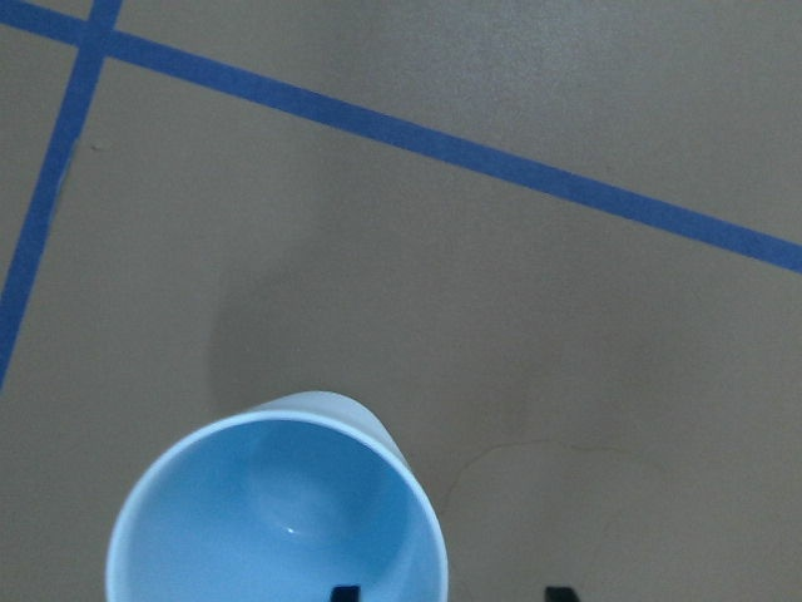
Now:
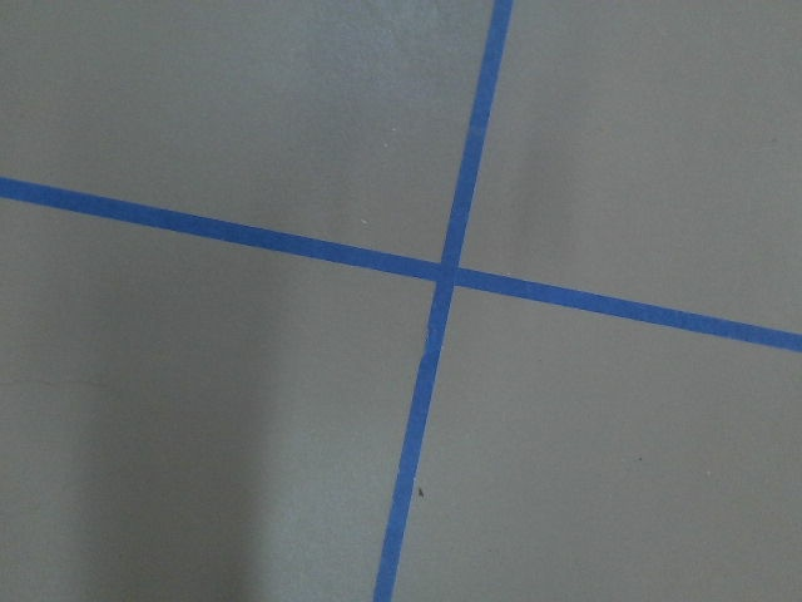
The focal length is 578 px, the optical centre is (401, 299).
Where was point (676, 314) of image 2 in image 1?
out of view
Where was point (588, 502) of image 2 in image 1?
out of view
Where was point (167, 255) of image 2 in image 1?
[745, 291]
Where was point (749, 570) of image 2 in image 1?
out of view
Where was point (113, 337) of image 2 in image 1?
[662, 396]
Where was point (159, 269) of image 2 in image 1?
[733, 309]
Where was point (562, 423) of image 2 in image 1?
out of view
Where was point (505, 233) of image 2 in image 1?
out of view
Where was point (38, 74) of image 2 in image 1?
[612, 33]
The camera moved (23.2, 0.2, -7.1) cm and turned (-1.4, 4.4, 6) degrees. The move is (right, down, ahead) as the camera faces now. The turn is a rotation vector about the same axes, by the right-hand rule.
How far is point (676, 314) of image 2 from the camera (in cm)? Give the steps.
In image 1: out of view, so can't triangulate
Depth by eye ≈ 33.0 cm
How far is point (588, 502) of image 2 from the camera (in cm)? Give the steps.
In image 1: out of view, so can't triangulate
Depth by eye ≈ 32.8 cm
